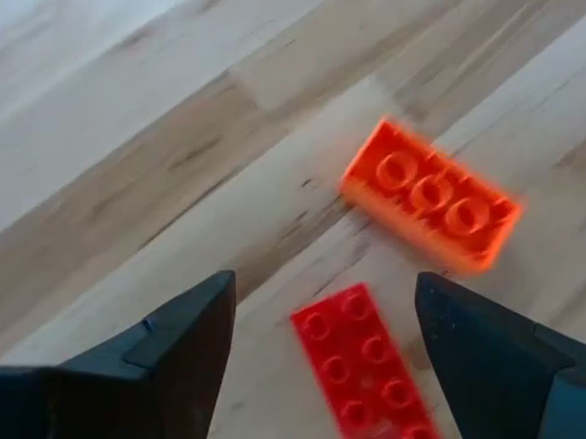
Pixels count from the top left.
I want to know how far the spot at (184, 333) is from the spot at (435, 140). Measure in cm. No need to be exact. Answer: 15 centimetres.
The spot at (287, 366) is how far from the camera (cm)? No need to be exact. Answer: 16 centimetres.
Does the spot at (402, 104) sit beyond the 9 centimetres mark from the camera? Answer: Yes.
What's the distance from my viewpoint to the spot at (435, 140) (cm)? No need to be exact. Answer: 18 centimetres.
